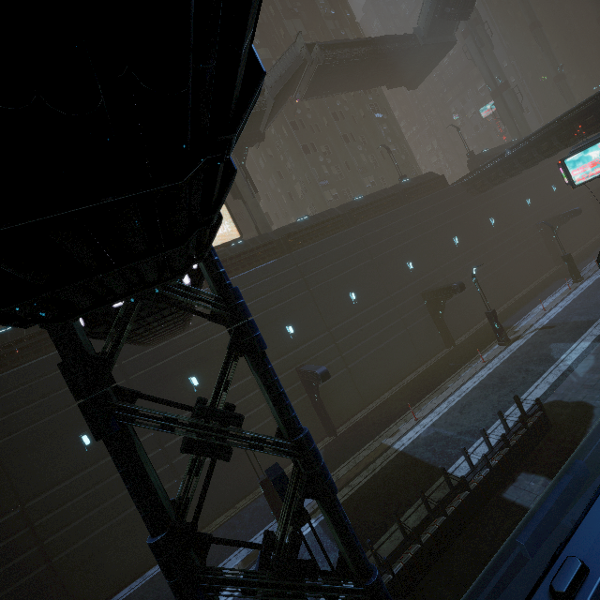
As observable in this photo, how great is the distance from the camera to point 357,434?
18.0 meters

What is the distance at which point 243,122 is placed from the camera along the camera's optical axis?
2.21 meters

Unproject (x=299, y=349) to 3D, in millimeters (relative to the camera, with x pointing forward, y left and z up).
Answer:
(19750, 31, -3240)

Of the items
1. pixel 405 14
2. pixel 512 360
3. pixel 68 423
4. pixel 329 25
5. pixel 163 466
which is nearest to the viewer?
pixel 68 423

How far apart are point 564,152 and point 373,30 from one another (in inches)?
2276

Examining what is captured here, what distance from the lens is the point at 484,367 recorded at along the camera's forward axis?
61.3 ft

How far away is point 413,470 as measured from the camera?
13.1 metres

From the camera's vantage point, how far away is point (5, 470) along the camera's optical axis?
14.0m

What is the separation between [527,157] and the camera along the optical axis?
2309 cm

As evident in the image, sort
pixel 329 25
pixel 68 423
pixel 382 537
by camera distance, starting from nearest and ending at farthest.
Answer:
pixel 382 537
pixel 68 423
pixel 329 25

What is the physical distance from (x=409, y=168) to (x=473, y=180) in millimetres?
14350

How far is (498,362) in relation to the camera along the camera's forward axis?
18359 mm

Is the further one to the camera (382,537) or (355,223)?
(355,223)

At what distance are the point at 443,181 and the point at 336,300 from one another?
16692mm

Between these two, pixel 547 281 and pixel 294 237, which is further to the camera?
pixel 547 281

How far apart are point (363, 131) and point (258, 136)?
2059 cm

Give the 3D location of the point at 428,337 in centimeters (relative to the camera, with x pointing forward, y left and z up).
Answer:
(2398, -1031, -304)

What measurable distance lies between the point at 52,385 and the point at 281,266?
45.5 ft

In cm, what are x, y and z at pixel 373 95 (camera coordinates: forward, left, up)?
(3950, -969, 2697)

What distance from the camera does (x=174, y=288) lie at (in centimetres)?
520

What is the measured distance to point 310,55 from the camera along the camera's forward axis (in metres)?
24.4

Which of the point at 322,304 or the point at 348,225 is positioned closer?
the point at 322,304

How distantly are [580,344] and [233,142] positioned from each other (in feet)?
69.6
